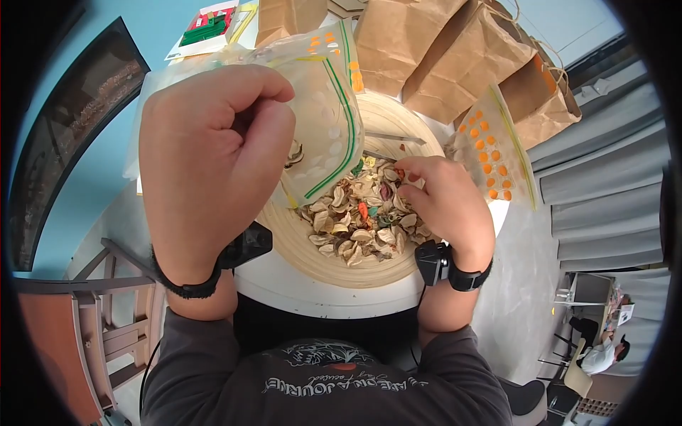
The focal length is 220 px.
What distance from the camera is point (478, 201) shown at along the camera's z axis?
0.633 ft

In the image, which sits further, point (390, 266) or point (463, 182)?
point (390, 266)

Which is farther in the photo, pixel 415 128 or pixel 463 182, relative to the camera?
pixel 415 128

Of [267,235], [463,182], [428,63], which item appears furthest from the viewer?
[428,63]

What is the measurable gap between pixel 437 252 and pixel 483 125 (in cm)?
19.4

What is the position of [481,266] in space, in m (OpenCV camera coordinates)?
(0.154, 0.056, 0.202)

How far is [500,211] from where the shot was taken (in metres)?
0.400

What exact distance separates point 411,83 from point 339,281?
356 millimetres

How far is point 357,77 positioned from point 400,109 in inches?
4.26

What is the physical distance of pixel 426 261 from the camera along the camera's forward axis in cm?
23.5

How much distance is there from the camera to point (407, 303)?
326mm

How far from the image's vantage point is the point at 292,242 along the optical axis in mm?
263

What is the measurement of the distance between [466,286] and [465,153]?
0.203 m

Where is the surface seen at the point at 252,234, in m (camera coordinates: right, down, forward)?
(-0.071, 0.014, 0.160)

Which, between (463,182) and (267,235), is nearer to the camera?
(267,235)

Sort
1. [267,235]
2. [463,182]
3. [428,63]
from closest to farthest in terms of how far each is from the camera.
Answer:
1. [267,235]
2. [463,182]
3. [428,63]

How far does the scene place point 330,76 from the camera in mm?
175

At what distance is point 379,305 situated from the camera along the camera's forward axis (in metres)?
0.316

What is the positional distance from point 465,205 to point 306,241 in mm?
190

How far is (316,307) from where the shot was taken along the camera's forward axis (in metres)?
0.297

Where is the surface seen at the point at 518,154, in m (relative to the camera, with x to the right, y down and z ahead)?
(0.221, -0.077, 0.201)

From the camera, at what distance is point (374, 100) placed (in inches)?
12.41

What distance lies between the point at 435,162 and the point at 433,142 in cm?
13.5
